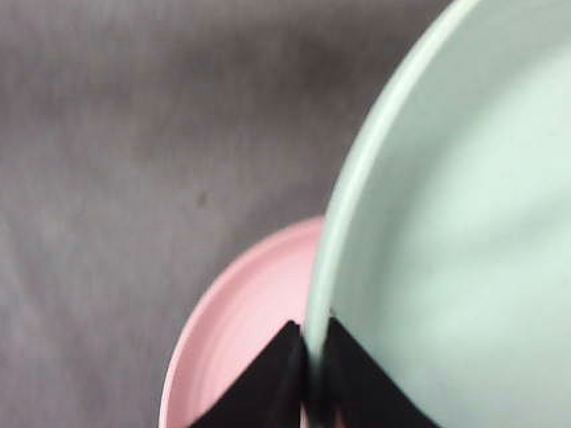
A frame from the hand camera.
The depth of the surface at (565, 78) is 145 mm.
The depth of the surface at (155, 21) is 389 mm.
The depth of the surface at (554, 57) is 142 mm.
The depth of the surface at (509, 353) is 160 mm.
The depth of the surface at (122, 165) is 348 mm.
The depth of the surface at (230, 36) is 390 mm.
